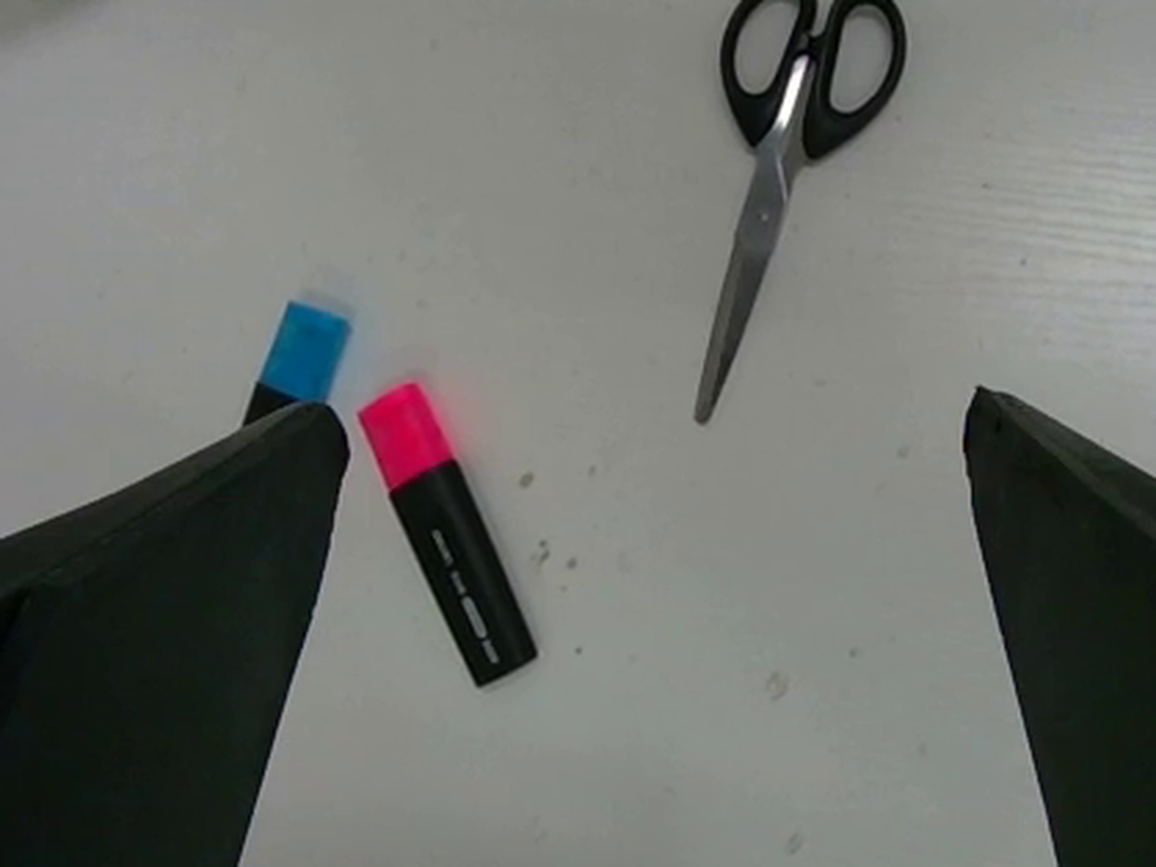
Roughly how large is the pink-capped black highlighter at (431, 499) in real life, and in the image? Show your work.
Physical size ≈ 10.3 cm
Endpoints: (385, 395), (509, 672)
Size in pixels = √((509 − 385)² + (672 − 395)²) = 303 px
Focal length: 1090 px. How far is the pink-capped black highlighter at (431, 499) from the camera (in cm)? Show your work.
Depth = focal length × physical size ÷ size in pixels = 1090 × 10.3 ÷ 303 = 37.1 cm
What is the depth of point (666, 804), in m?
0.343
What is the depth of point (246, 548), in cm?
11.8
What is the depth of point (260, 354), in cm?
41.9
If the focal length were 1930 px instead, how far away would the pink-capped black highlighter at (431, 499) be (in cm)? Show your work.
Depth = focal length × physical size ÷ size in pixels = 1930 × 10.3 ÷ 303 = 65.6 cm
